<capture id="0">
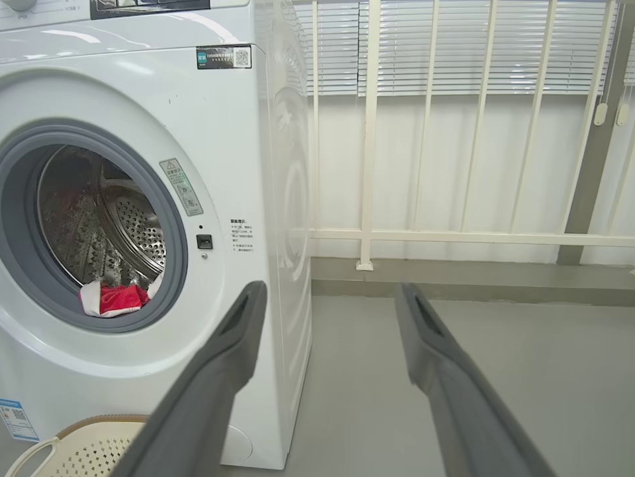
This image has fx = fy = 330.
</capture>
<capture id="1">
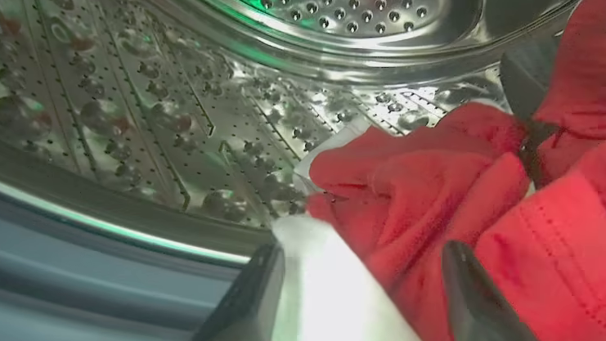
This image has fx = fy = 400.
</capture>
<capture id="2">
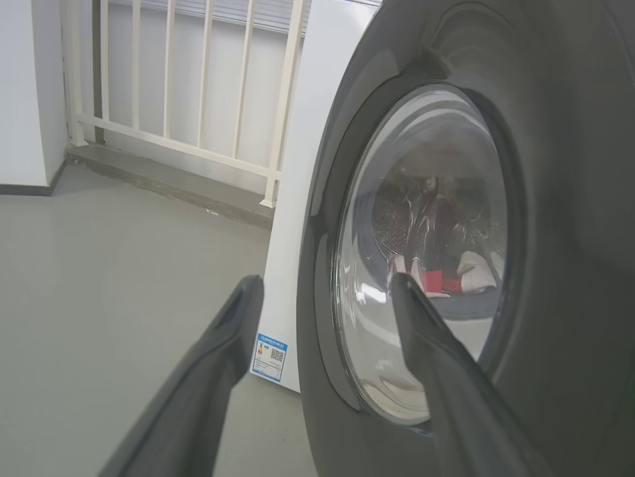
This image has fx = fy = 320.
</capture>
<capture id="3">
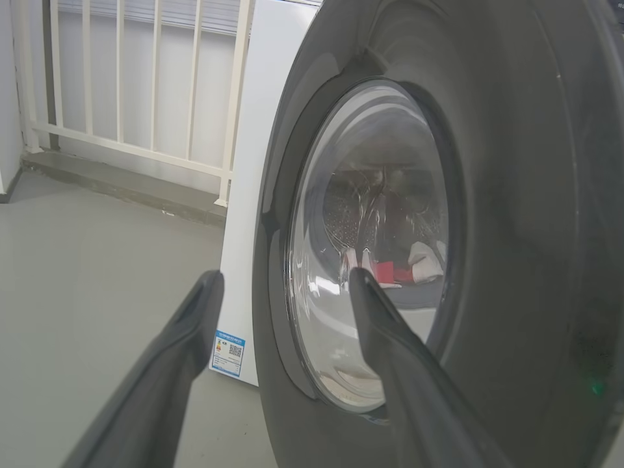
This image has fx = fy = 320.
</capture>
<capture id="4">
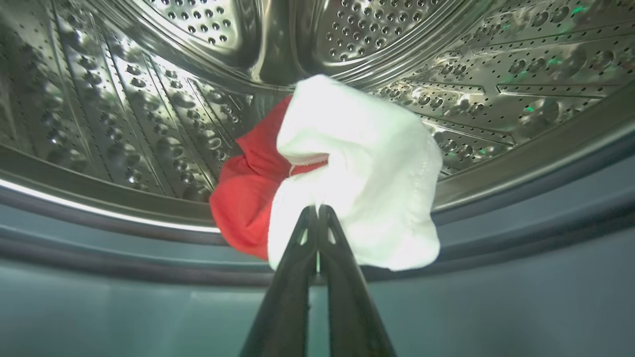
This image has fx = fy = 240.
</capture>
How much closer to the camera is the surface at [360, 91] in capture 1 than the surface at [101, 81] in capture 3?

97.3 cm

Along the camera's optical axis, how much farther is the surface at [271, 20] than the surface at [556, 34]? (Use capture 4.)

10.2 cm

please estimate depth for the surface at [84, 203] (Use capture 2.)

142.7 cm

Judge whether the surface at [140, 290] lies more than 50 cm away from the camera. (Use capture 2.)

yes

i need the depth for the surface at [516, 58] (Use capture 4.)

22.4 cm

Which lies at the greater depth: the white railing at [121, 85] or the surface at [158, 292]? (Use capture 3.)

the white railing at [121, 85]

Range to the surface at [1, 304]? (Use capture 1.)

13.3 cm

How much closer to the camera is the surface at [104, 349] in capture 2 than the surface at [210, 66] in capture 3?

56.7 cm

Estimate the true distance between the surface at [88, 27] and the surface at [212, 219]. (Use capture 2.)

99.1 cm

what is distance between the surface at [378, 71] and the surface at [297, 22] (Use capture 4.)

12.6 cm

